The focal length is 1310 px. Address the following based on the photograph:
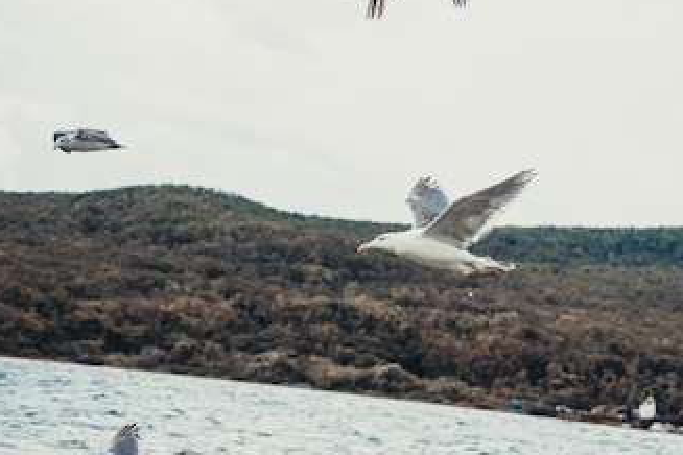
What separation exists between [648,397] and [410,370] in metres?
9.60

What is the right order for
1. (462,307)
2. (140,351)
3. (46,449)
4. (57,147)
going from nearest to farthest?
(57,147), (46,449), (140,351), (462,307)

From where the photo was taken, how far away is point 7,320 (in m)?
47.5

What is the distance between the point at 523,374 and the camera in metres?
50.6

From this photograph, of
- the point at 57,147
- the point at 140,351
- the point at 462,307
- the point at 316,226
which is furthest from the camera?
the point at 316,226

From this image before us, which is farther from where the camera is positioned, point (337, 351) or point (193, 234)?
point (193, 234)

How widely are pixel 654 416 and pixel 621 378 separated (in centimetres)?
309

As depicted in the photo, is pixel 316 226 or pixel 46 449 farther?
pixel 316 226

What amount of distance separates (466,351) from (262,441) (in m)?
28.0

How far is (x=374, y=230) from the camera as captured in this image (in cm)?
7735

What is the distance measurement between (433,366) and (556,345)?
195 inches

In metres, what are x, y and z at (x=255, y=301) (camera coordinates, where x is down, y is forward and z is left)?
(3.09, 55.30, 3.58)

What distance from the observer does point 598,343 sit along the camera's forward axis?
52189 millimetres

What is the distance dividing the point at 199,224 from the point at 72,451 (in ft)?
163

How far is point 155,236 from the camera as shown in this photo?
66.6 metres

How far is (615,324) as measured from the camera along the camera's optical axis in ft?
184

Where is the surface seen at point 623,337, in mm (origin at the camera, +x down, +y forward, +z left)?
(4431, 53120, -11409)

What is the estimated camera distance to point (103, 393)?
32.6 m

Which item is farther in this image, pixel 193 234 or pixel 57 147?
pixel 193 234

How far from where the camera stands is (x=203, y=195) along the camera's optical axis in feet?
254

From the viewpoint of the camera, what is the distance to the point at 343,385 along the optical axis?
49.3m

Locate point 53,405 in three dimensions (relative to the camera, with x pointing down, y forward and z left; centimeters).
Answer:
(362, 2710, 586)

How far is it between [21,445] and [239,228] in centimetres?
4938
